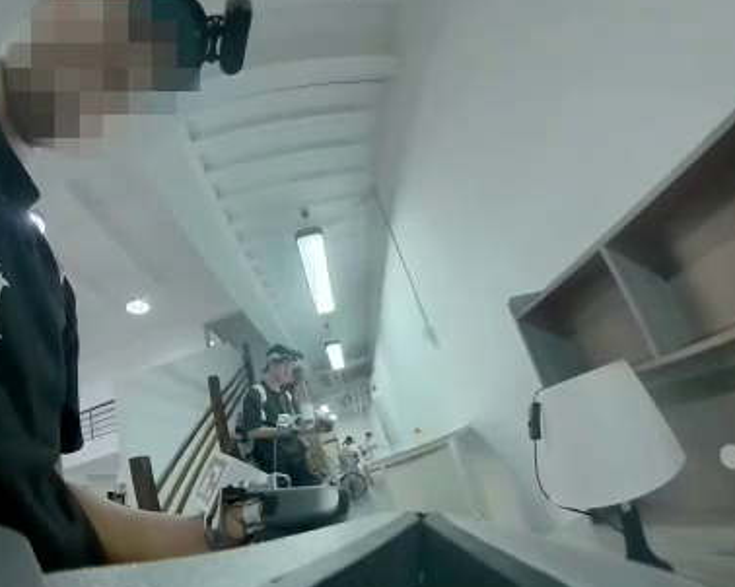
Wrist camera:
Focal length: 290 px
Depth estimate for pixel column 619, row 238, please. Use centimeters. 36.7 centimeters.
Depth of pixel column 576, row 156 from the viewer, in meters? 0.544 meters.
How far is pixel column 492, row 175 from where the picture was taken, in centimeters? 86.4 centimeters.
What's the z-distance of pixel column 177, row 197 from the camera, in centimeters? 162.5 centimeters.
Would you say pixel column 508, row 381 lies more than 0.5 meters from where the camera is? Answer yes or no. Yes.
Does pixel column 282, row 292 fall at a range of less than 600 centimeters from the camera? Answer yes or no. Yes.
